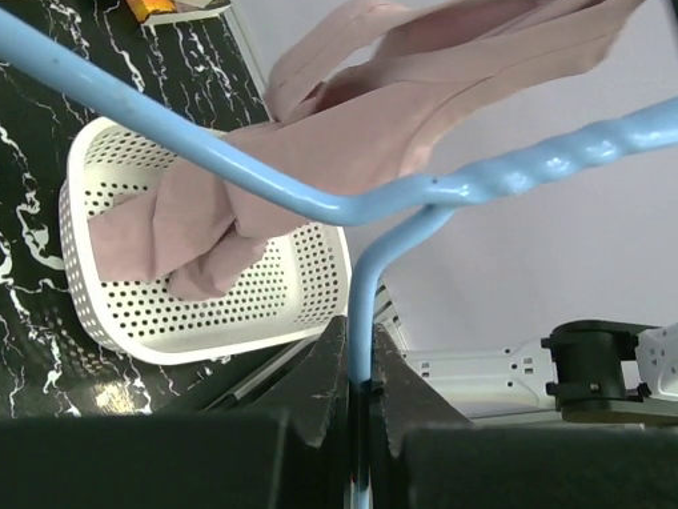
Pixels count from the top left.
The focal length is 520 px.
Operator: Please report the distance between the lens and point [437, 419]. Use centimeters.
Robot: Approx. 8 cm
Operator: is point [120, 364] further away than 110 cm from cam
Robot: No
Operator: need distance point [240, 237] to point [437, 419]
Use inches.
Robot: Approx. 18 in
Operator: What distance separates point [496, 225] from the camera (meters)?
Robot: Approx. 0.78 m
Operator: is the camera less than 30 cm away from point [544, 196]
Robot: No
